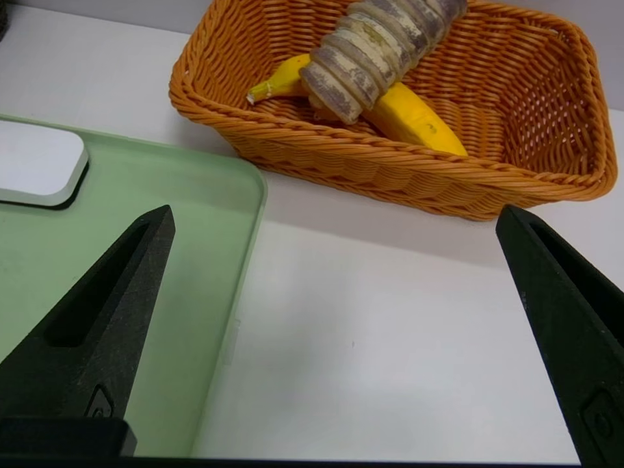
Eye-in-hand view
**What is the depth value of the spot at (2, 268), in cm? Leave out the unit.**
28.3

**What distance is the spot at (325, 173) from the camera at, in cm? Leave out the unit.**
32.9

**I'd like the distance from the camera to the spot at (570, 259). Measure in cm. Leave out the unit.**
9.3

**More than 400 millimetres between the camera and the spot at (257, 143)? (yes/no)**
no

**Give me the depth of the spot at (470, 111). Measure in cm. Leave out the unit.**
39.4

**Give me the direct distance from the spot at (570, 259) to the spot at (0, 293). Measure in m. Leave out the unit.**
0.324

